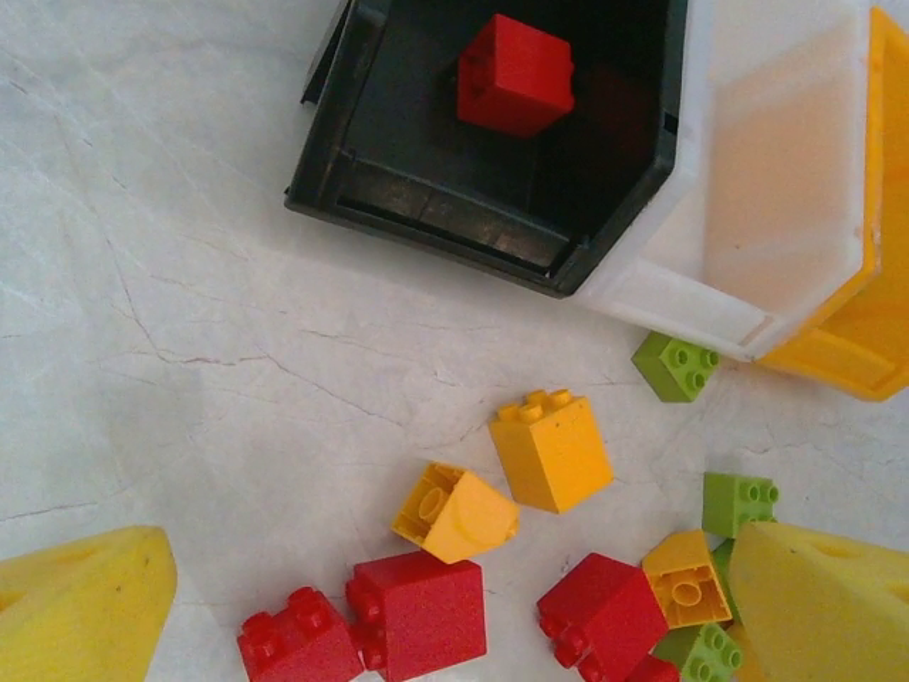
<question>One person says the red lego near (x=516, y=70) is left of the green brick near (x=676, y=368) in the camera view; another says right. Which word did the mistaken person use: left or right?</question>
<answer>right</answer>
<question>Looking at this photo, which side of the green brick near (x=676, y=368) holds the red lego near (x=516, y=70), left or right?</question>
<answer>left</answer>
